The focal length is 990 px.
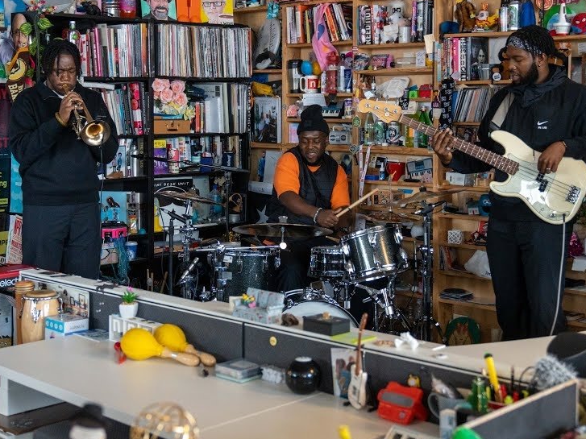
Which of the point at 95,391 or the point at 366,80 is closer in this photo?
the point at 95,391

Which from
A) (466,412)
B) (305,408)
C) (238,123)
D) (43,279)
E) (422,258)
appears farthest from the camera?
(238,123)

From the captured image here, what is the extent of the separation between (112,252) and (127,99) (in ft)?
3.24

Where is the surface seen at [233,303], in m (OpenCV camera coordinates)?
(-0.17, 0.25, 2.91)

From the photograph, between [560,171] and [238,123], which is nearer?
[560,171]

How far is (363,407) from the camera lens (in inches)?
97.6

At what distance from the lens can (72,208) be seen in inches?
196

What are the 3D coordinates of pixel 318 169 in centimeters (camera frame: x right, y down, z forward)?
(15, -30, 589)

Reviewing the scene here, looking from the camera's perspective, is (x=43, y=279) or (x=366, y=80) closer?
(x=43, y=279)

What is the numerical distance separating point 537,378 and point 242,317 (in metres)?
1.00

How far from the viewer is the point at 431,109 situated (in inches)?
243

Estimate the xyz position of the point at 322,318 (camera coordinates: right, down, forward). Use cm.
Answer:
(8, 27, 268)

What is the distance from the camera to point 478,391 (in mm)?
2108

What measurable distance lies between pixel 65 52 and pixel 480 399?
3.42 metres

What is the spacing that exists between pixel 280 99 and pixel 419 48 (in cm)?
114

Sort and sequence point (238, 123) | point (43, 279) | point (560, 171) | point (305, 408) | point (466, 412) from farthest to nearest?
point (238, 123)
point (560, 171)
point (43, 279)
point (305, 408)
point (466, 412)

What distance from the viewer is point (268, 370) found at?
2.69 meters

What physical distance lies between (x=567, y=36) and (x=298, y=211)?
1771mm

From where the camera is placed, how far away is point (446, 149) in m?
4.77

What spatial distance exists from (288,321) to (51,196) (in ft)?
8.19

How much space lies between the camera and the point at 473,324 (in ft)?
19.0

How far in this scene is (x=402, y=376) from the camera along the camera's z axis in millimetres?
2435

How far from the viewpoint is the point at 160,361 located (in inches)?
115
